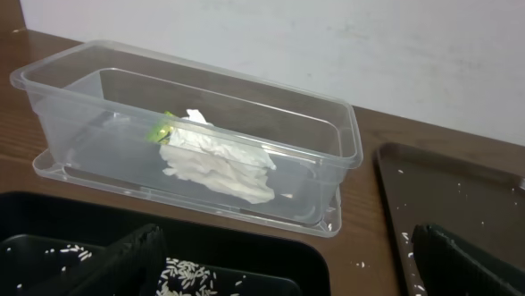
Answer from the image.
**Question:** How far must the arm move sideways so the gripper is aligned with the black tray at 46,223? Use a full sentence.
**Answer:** The left/right gap between the gripper fingers and the black tray at 46,223 measures 0.198 m left.

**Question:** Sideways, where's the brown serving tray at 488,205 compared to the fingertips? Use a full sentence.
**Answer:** Centering the tool tip on the brown serving tray at 488,205 calls for a sideways translation of 0.297 m right.

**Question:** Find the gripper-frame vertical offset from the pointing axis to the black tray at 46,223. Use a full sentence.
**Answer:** The up/down offset of the black tray at 46,223 from the tool axis, in the gripper frame, is 0.097 m down.

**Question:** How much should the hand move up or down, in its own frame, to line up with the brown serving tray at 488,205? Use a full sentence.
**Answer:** The gripper's vertical error to the brown serving tray at 488,205, expressed in its own frame, is 0.205 m down.

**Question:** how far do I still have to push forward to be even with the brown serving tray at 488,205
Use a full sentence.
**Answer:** To be level with the brown serving tray at 488,205, the gripper must still advance 0.264 m.

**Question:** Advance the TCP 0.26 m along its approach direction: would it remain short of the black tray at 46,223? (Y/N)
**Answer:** N

